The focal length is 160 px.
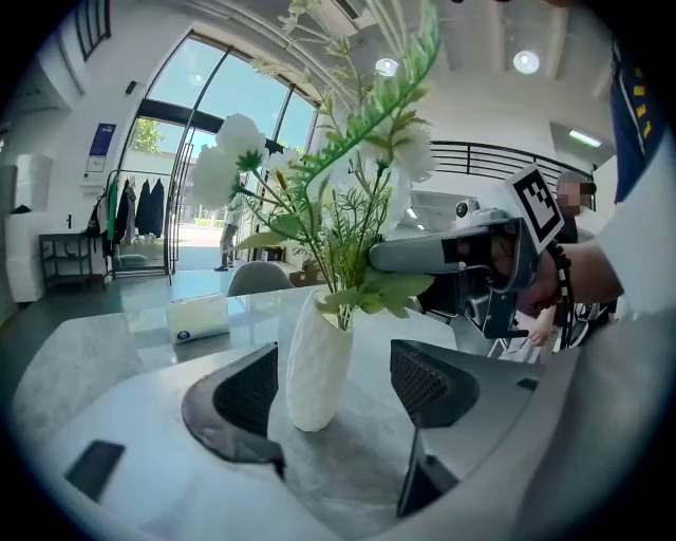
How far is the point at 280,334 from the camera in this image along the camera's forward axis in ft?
1.25

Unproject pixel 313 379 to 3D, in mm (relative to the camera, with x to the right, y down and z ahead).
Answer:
(-24, 118, 143)

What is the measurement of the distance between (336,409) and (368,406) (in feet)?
0.18

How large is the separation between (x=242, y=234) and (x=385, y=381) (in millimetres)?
3753

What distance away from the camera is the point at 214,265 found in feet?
9.11

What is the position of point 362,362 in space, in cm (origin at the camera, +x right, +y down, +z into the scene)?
(6.1, 22.4, 33.2)

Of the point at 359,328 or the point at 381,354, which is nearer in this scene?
the point at 381,354

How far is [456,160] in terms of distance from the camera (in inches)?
102.86

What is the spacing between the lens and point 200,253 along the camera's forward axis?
2516 mm

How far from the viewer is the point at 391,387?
0.27m

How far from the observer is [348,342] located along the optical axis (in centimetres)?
15.3

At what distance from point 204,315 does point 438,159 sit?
174.92 inches

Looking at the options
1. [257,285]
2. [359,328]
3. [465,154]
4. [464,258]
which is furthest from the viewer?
[465,154]

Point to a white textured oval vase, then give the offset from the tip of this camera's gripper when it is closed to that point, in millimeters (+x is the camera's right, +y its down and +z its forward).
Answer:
[318,365], offset (-26, 44, 32)

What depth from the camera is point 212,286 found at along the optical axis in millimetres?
2043

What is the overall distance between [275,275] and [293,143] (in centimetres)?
379.9

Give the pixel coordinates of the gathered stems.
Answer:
(340, 269)

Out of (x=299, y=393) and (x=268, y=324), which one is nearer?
(x=299, y=393)

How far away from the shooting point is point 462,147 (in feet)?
8.18
